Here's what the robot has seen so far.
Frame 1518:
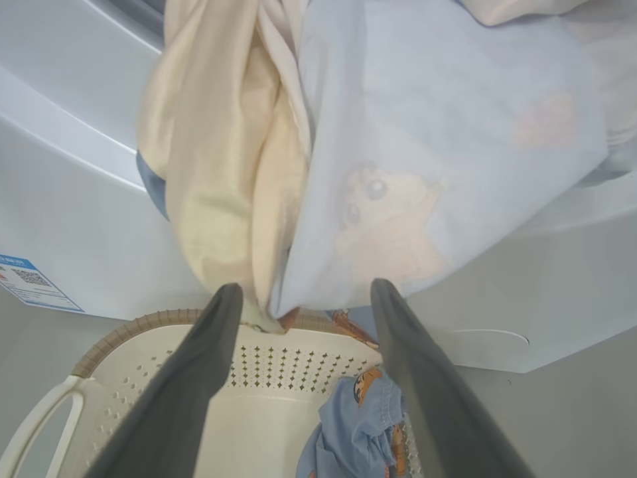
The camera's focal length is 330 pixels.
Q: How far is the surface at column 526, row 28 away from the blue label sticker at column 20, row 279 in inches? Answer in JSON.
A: {"answer_in": 15.4}
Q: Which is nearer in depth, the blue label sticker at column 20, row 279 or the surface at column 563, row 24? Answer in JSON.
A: {"answer": "surface at column 563, row 24"}
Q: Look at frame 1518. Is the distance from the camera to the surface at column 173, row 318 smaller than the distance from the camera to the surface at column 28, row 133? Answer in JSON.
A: {"answer": false}
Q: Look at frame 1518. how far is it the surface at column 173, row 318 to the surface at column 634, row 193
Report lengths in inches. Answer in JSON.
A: {"answer_in": 11.5}
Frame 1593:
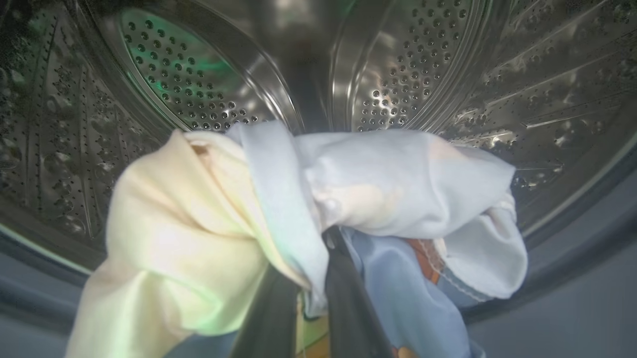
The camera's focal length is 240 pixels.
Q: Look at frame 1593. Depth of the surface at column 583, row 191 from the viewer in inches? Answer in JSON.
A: {"answer_in": 8.5}
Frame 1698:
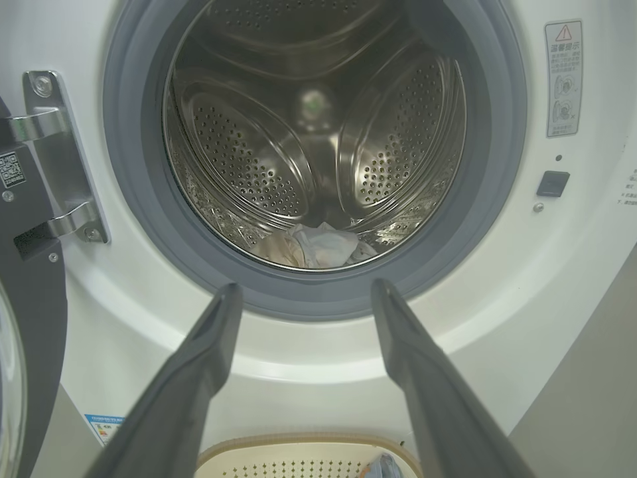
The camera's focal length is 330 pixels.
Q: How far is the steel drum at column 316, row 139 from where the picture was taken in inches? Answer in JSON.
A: {"answer_in": 21.4}
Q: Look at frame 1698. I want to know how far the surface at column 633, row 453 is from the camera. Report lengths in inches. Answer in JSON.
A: {"answer_in": 19.7}
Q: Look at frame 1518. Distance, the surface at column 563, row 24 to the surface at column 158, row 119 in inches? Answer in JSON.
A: {"answer_in": 5.6}
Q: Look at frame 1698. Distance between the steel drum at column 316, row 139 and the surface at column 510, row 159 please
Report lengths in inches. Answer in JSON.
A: {"answer_in": 13.5}
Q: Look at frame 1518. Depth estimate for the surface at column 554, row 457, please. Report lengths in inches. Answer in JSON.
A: {"answer_in": 13.4}
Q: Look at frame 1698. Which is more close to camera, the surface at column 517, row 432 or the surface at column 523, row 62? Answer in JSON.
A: {"answer": "surface at column 523, row 62"}
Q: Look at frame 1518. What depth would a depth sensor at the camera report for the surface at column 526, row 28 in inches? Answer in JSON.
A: {"answer_in": 4.1}
